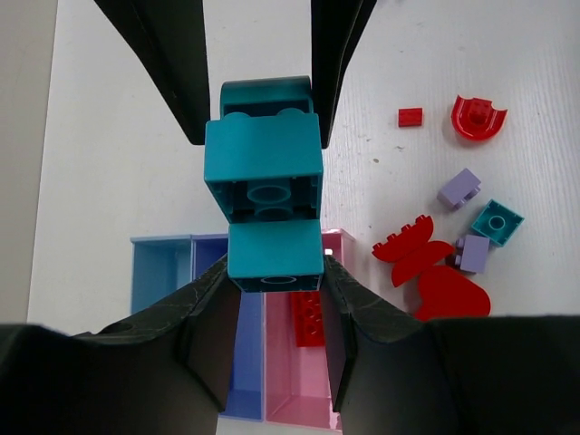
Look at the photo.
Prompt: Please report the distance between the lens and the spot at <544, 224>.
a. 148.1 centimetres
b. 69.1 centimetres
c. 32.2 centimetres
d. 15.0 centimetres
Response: c.

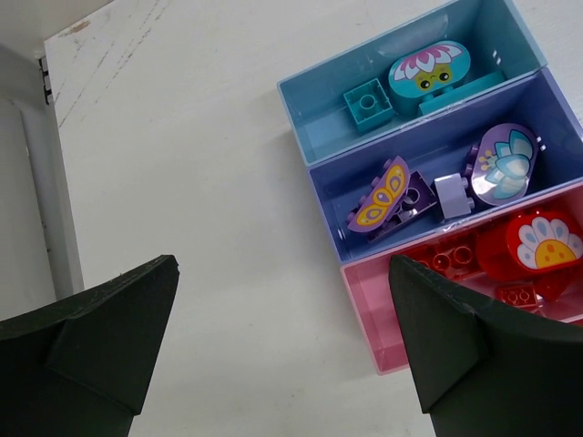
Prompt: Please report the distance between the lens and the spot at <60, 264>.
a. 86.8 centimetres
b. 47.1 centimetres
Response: b.

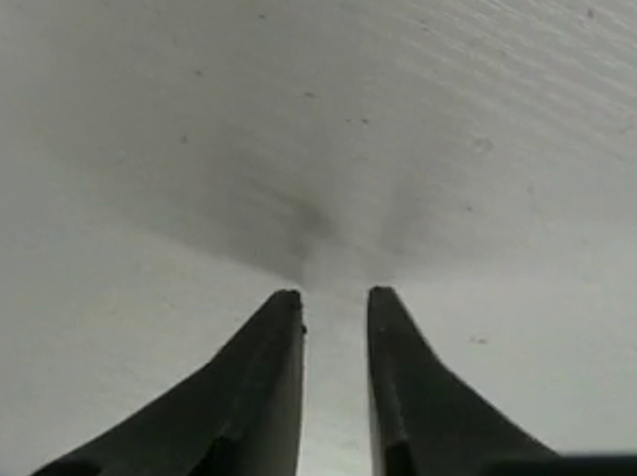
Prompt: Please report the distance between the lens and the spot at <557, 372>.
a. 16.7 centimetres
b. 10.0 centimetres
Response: a.

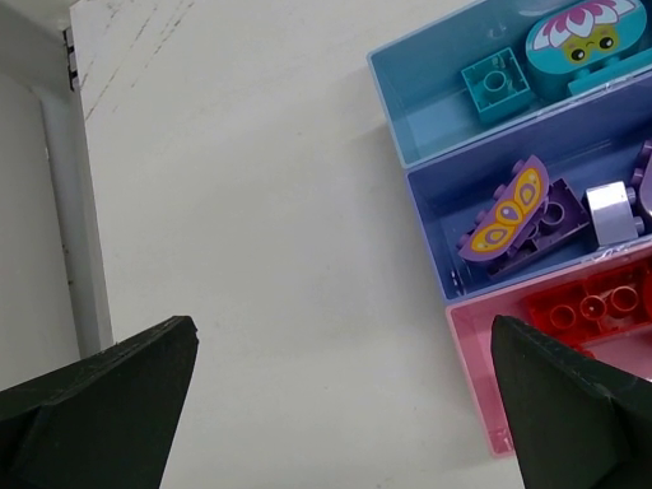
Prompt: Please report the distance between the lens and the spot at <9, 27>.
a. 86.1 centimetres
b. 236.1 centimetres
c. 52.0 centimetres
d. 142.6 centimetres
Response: c.

